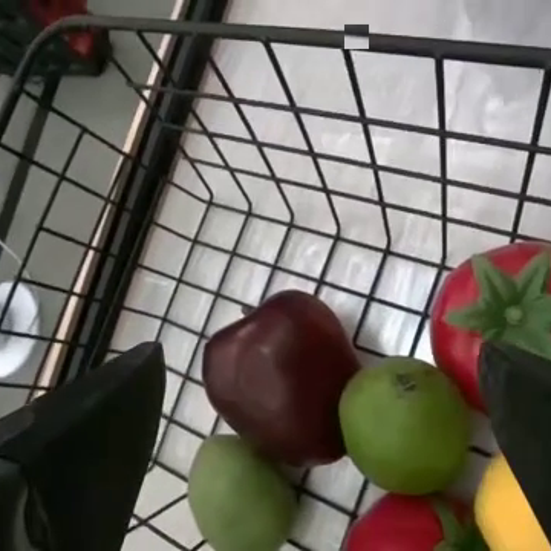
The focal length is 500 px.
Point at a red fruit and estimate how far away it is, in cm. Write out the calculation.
Position in the image: (279, 358)
Endpoints: (245, 317), (339, 457)
Size in the image = sqrt((339 - 245)**2 + (457 - 317)**2) = 169 px
Actual size ~ 7.0 cm
Distance = focal length * actual size / size in the image = 500 * 7.0 / 169 = 20.7 cm
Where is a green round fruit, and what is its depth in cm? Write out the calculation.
Position in the image: (401, 404)
Endpoints: (404, 358), (404, 493)
Size in the image = 493 - 358 = 135 px
Actual size ~ 4.7 cm
Distance = focal length * actual size / size in the image = 500 * 4.7 / 135 = 17.4 cm
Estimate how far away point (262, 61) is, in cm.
31.3
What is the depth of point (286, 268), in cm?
27.5
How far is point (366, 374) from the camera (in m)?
0.178
